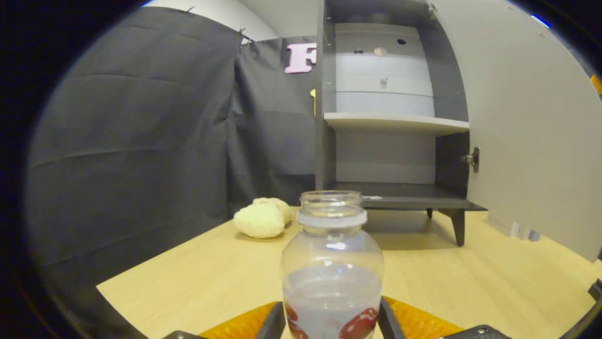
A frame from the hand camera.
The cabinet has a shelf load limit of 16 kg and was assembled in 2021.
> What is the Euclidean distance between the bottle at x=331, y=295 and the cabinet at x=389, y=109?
745 mm
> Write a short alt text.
A gripper holds a clear bottle with red markings in front of a grey cabinet on a pale wooden surface.
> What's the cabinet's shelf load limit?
16 kg
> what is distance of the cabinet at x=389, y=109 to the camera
679 mm
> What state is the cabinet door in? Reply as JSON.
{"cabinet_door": "open"}
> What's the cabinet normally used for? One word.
Storage
